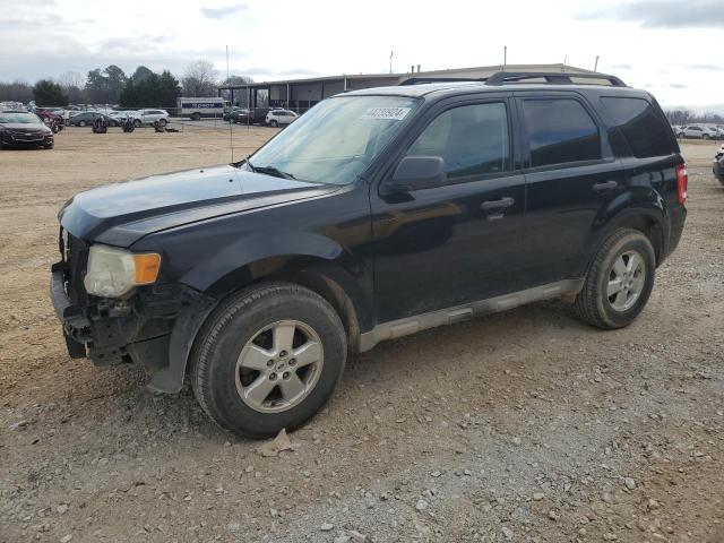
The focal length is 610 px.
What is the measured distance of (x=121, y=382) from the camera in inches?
151

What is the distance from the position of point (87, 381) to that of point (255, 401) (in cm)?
137

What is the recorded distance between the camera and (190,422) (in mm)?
3430

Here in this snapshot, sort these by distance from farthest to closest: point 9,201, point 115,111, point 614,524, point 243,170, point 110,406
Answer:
point 115,111, point 9,201, point 243,170, point 110,406, point 614,524

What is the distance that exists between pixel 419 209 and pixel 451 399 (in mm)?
1179

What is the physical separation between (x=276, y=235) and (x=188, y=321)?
0.60 meters

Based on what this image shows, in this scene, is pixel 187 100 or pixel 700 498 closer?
pixel 700 498

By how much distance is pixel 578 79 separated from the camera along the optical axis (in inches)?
204

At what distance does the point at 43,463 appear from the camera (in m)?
3.04

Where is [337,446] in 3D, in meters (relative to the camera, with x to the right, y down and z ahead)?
(-0.13, 0.93, 3.24)

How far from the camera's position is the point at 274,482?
293 centimetres

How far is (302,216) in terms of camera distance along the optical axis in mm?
3174

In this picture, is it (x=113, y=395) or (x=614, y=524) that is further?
(x=113, y=395)

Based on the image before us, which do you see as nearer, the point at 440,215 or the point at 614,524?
the point at 614,524

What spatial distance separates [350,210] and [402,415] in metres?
1.23

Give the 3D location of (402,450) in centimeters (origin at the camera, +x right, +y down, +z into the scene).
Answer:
(21, 94, 320)

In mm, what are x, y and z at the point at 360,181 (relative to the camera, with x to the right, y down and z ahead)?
(-10, -504, 3416)

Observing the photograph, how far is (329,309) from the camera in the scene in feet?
10.8

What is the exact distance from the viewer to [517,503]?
2.79 metres

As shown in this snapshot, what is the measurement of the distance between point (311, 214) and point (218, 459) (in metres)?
1.34

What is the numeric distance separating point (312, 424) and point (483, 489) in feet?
3.35

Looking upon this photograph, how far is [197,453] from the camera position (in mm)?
3156

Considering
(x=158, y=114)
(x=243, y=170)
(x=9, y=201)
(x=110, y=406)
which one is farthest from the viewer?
(x=158, y=114)
